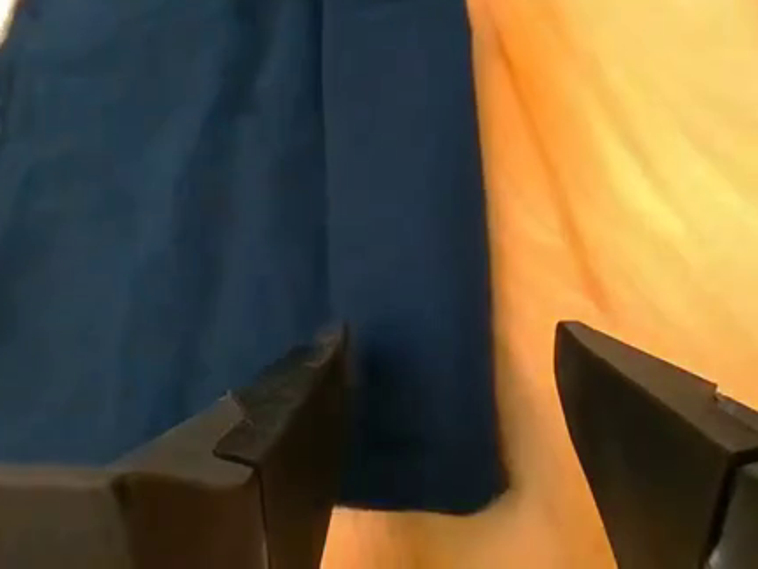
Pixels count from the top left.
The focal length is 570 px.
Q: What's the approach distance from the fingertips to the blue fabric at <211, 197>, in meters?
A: 0.067 meters
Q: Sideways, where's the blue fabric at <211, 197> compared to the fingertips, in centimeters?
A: Left 6.6 centimeters
